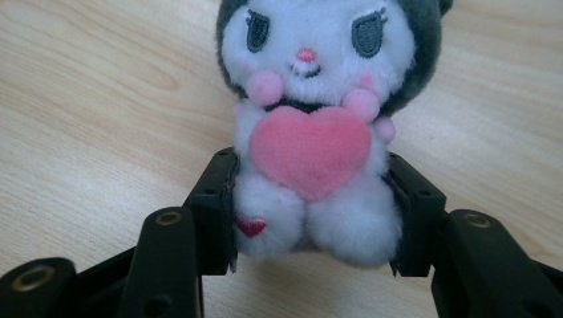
The distance between the lens and the plush toy at (312, 133) is 68 millimeters.
The distance between the lens and the point at (148, 182) is 137 millimeters.
The distance between the lens and the point at (165, 172) is 137 millimeters.
The distance between the lens and the point at (237, 25) is 76 millimeters.
